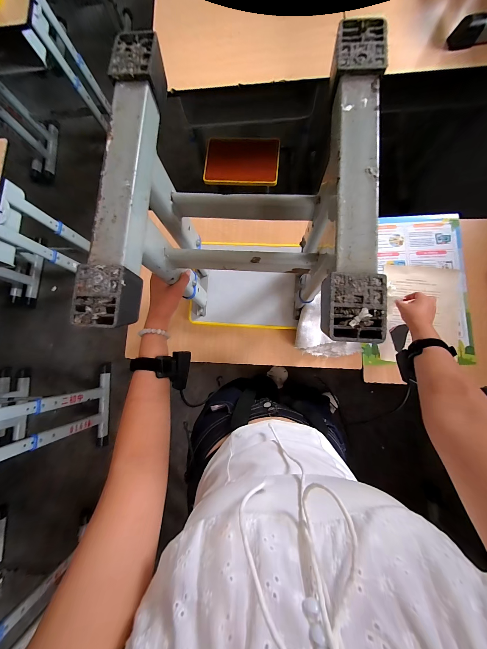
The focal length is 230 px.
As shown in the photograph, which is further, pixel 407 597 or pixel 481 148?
pixel 481 148

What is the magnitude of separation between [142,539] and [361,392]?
1.337 m

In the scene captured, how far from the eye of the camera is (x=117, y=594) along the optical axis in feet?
0.593

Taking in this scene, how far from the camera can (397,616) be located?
0.140 meters

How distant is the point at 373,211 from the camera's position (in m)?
0.226

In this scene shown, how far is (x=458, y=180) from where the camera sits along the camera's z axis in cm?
109.1

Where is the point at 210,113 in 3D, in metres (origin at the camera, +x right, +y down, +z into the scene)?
(-0.127, -0.811, 0.882)

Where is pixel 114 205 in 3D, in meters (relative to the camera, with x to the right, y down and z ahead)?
(-0.138, -0.128, 0.246)

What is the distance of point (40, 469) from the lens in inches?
50.65

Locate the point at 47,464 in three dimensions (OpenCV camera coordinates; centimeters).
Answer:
(-109.6, 78.2, 128.4)

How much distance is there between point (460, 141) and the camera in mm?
1034

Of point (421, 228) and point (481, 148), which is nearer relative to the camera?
point (421, 228)

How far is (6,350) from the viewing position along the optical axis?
4.533 feet

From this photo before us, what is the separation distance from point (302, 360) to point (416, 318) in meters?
0.268

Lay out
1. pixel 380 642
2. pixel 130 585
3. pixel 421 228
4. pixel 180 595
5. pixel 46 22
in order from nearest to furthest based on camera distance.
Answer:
pixel 380 642
pixel 180 595
pixel 130 585
pixel 421 228
pixel 46 22

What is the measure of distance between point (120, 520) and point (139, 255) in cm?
28.3

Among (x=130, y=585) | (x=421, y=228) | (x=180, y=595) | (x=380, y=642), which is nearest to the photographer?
(x=380, y=642)

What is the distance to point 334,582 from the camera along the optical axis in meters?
0.159

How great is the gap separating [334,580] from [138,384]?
1.008 ft

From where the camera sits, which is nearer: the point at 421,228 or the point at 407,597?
the point at 407,597

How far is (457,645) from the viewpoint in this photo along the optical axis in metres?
0.127

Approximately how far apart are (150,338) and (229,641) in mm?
334

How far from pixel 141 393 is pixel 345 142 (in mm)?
405
